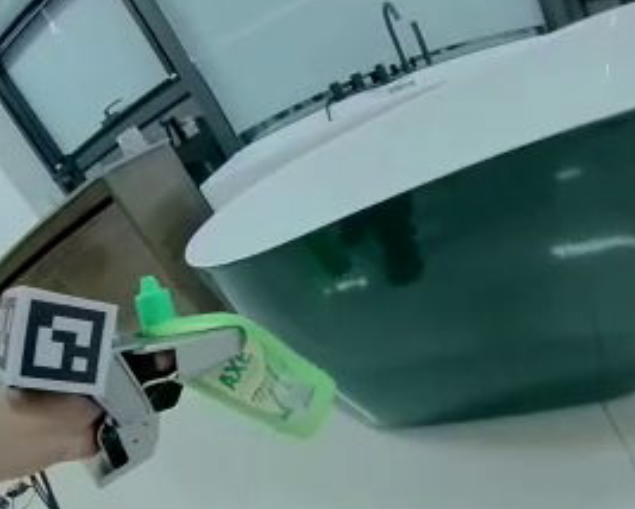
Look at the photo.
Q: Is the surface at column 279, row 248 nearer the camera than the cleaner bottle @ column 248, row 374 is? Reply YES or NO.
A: NO.
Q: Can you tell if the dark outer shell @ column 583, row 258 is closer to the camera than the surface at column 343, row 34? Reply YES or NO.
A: YES.
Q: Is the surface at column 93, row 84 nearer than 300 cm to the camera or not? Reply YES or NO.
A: YES.
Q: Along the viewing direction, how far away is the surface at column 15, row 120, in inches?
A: 63.0 in.
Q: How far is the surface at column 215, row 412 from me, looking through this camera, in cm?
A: 99.3 cm.
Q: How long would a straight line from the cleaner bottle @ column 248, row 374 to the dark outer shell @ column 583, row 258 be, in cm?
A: 41.5 cm.
